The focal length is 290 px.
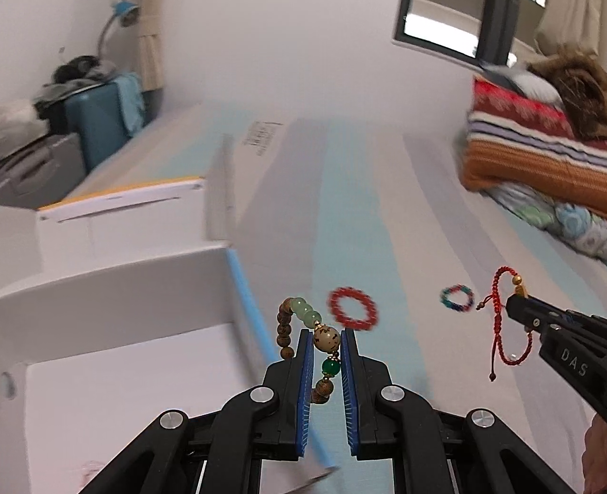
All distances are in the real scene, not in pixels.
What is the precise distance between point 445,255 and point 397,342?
0.27 meters

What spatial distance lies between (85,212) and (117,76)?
32.22 inches

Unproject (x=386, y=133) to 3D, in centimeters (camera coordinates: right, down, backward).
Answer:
(32.9, -46.7, -109.5)

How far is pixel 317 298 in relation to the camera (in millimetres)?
410

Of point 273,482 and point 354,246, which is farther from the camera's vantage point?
point 354,246

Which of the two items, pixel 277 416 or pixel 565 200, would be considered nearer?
pixel 277 416

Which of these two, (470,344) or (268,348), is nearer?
(268,348)

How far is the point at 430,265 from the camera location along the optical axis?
1.652 feet

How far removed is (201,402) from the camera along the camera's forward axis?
26.7cm

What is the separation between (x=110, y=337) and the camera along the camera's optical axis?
0.938 ft

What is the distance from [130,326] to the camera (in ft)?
0.96

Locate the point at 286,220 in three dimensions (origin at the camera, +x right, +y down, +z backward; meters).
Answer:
(-0.034, -0.053, -0.576)

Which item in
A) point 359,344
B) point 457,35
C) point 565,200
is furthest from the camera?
point 457,35

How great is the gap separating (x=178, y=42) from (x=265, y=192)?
0.93m

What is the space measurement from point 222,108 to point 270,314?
3.383 ft

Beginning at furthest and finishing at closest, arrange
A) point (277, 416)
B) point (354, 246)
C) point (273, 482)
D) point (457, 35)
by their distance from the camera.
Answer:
point (457, 35), point (354, 246), point (273, 482), point (277, 416)

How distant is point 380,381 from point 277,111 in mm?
1224

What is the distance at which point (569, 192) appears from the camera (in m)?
0.62

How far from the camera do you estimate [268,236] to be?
0.53 meters

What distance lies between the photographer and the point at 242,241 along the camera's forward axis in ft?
1.66

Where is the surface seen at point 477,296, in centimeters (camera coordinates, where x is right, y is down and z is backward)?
(30.3, 8.3, -44.1)

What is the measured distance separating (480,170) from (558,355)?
90.0cm

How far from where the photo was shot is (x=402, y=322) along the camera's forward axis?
38.3 cm
